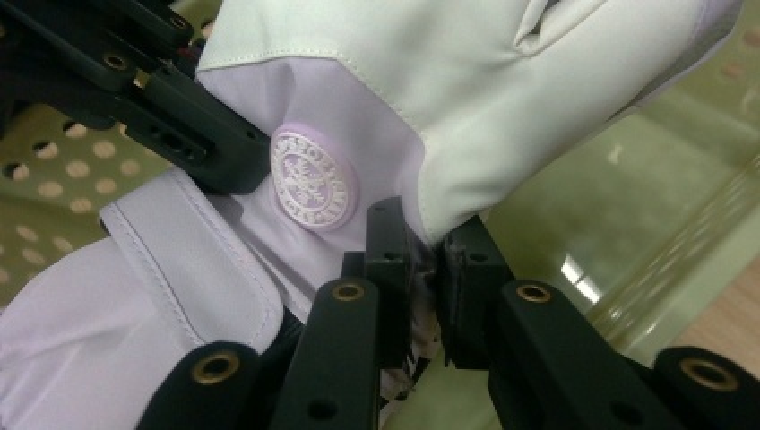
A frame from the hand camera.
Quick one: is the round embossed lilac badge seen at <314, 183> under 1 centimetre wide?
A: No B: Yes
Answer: A
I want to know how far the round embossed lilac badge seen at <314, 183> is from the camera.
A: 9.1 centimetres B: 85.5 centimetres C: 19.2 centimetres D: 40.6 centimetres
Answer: A
